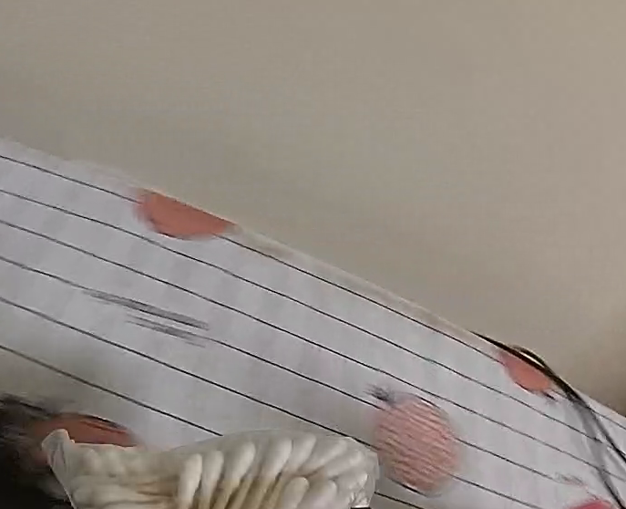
(1) Which sits further from the lens, the point at (x=49, y=30) or the point at (x=76, y=306)?
Solution: The point at (x=49, y=30)
(2) Which sits further from the lens, the point at (x=223, y=235) or the point at (x=277, y=417)?
Solution: The point at (x=223, y=235)
(3) Which sits further from the lens, the point at (x=558, y=394) or the point at (x=185, y=497)?
Solution: The point at (x=558, y=394)
(4) What's the distance from my viewpoint to the point at (x=521, y=437) (inches)? Roughly is fine.
Solution: Around 14 in
(5) How distant is the point at (x=49, y=30) from the point at (x=277, y=417) (inches)? Roughly is fine.
Solution: Around 12 in
